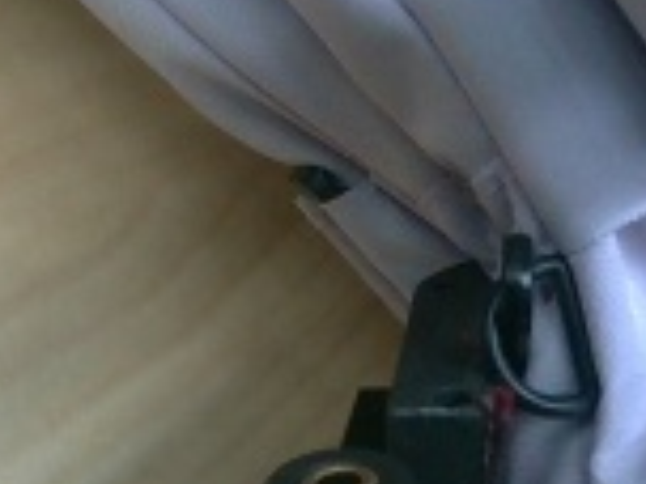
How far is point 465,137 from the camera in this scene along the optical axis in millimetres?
93

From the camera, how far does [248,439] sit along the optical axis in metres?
0.146

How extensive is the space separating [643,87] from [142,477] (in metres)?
0.095

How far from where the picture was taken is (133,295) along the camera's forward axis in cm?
15.6

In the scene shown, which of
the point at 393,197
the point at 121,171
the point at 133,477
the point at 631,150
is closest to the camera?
the point at 631,150

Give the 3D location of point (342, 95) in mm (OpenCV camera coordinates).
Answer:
(3, -17, 109)

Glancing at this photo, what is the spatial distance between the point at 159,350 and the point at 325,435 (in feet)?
0.096

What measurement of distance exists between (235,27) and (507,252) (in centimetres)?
4.7

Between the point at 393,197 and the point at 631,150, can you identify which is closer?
the point at 631,150

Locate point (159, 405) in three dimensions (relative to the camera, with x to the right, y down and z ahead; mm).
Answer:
(-24, 25, 147)

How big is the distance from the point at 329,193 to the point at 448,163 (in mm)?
23

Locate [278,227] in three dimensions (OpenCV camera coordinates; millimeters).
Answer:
(-7, -2, 167)

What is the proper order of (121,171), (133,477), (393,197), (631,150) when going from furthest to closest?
1. (121,171)
2. (133,477)
3. (393,197)
4. (631,150)

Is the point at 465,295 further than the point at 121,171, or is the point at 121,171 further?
the point at 121,171

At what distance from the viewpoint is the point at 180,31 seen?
122 millimetres

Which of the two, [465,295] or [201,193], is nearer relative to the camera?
[465,295]

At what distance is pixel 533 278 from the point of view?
0.087 m

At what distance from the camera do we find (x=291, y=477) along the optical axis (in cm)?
7.4

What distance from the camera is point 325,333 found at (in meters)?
0.157

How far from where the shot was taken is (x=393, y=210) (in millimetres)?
110

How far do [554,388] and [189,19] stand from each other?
0.214 feet

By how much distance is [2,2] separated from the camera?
18.2 centimetres

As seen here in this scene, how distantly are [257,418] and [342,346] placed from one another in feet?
0.063
